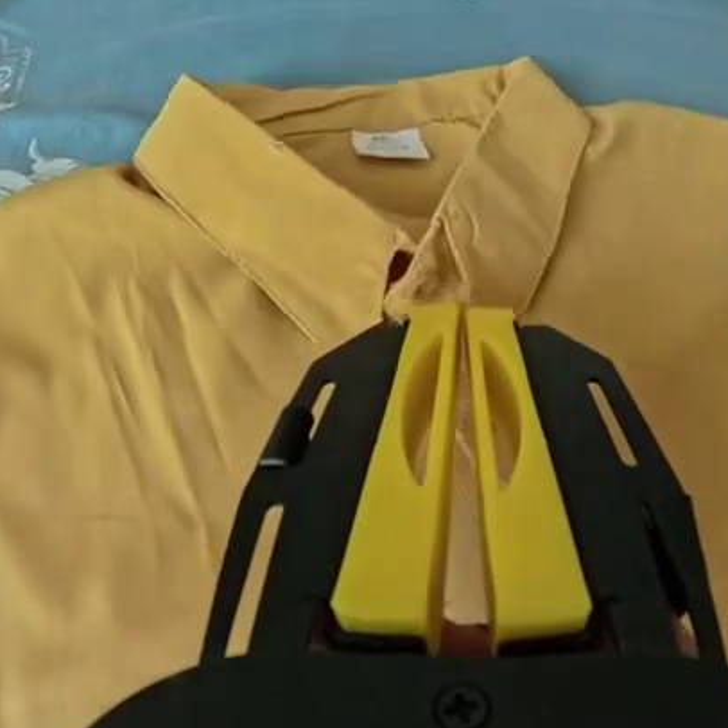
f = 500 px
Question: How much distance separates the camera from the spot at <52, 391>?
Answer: 0.244 metres

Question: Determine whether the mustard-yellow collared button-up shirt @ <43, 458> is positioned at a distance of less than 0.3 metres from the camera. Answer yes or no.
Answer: Yes

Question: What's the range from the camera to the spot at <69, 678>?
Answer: 0.190 metres

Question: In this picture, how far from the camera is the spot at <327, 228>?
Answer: 0.255 metres

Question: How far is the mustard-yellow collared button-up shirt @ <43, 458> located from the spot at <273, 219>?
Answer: 0.171 metres

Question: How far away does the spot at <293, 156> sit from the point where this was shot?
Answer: 0.248 metres

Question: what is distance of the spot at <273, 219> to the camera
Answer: 0.256 metres

